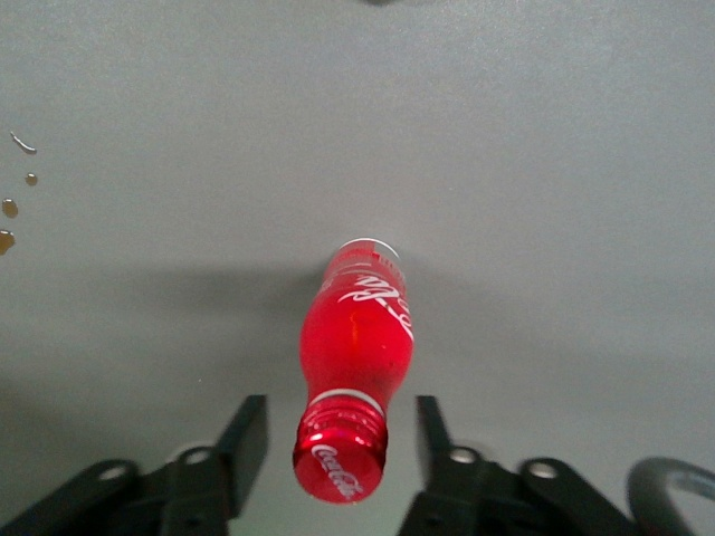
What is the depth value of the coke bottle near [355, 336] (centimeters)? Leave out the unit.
16.6
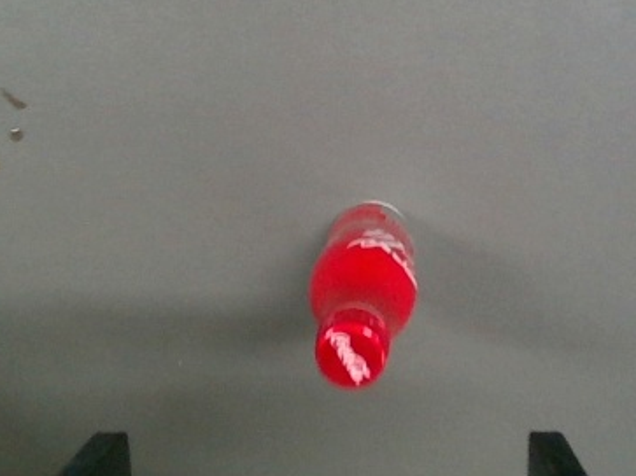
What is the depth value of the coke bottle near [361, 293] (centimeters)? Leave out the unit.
28.3
